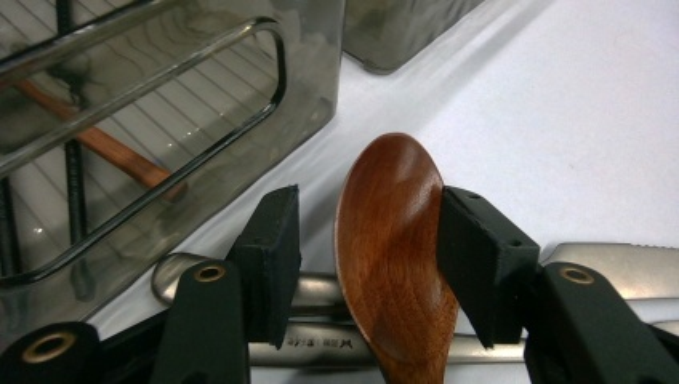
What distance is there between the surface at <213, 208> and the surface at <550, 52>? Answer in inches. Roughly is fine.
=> They're about 7in apart.
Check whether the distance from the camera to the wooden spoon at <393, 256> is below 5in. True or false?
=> True
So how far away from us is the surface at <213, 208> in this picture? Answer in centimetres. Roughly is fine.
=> Roughly 12cm from the viewpoint.
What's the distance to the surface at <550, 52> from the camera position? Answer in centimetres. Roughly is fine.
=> I'd say 19cm.
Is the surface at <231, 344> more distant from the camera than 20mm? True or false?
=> True
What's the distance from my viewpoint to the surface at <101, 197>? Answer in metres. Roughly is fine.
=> The surface at <101, 197> sits about 0.12m away.
